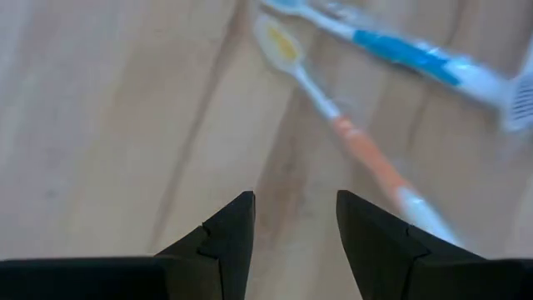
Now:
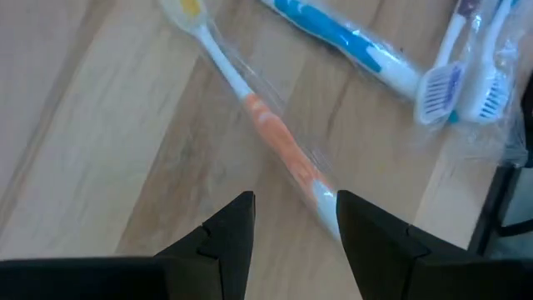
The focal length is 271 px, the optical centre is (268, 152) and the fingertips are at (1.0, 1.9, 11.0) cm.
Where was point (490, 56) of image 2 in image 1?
out of view
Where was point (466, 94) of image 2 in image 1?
out of view
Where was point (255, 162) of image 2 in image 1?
[344, 172]
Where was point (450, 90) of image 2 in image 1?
out of view
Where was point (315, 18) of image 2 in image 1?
[391, 46]
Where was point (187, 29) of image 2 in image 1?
[286, 69]
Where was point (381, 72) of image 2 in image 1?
[459, 85]
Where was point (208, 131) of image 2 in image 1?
[304, 147]
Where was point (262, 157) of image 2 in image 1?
[351, 168]
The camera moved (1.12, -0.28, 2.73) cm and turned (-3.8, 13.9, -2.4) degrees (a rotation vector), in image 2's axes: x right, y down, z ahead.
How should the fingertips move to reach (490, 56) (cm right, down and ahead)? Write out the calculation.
Match in image 1: out of view, so can't triangulate
Depth: about 14.6 cm
Right of the camera: about 12.1 cm
Down from the camera: about -5.3 cm
Offset = (right, down, depth) - fingertips = (12.1, -5.3, 14.6) - (1.0, 1.9, 11.0) = (11.1, -7.2, 3.6) cm
Between the fingers? no
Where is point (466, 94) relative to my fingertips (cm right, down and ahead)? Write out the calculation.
Match in image 1: out of view, so can't triangulate
Depth: about 13.9 cm
Right of the camera = (x - centre x) * depth / focal length = (466 - 268) * 13.9 / 271 = 10.2 cm
Down from the camera = (y - centre y) * depth / focal length = (94 - 152) * 13.9 / 271 = -3.0 cm
Offset = (right, down, depth) - fingertips = (10.2, -3.0, 13.9) - (1.0, 1.9, 11.0) = (9.2, -4.9, 2.9) cm
Between the fingers? no
